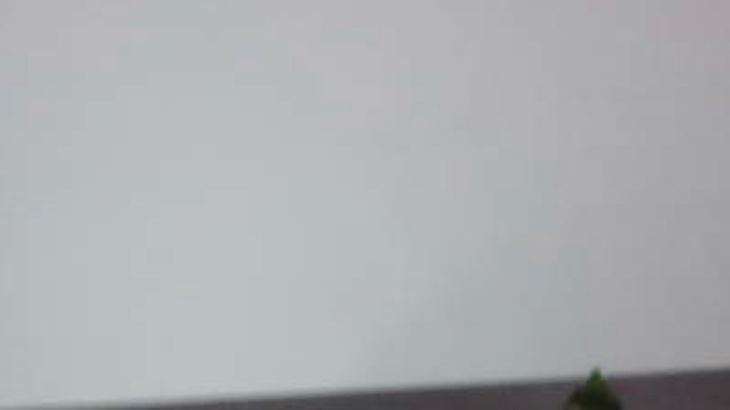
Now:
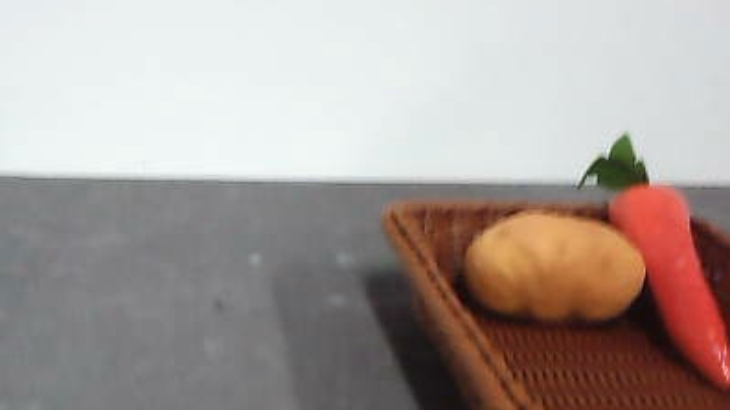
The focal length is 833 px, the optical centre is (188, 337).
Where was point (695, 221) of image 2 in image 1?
out of view
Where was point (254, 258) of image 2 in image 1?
out of view
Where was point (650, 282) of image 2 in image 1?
out of view
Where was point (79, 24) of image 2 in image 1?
[95, 277]
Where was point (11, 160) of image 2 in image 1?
[38, 398]
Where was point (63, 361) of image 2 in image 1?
out of view
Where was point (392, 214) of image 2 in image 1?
out of view
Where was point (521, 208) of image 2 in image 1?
out of view
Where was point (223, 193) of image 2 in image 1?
out of view
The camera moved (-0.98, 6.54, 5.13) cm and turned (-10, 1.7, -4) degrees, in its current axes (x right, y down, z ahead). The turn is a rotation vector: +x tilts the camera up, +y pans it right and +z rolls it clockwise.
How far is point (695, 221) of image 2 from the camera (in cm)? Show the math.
Same point in image 1: out of view, so can't triangulate
Depth ≈ 48.8 cm
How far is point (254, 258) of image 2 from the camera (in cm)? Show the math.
Same point in image 1: out of view, so can't triangulate
Depth ≈ 58.7 cm
